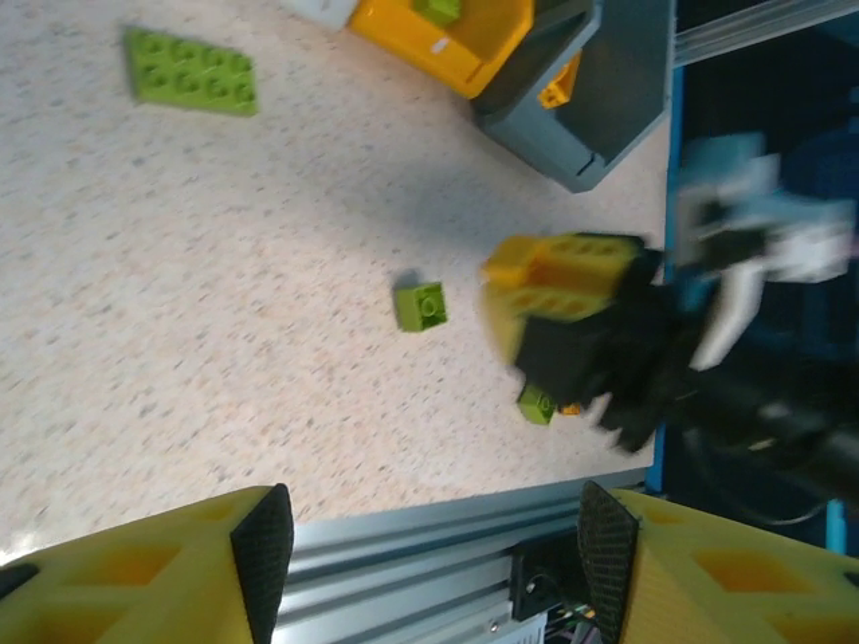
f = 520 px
Prompt: do i go right to grab the green lego at (177,73)?
Response: No.

Prompt: do i go right to grab the orange bin at (463,52)?
Response: Yes.

Prompt: do i go right to grab the green brick at (422,311)?
Response: No.

Prompt: wrist cam says up or down from the gripper's centerline for the orange bin at (463,52)?
Response: Up.

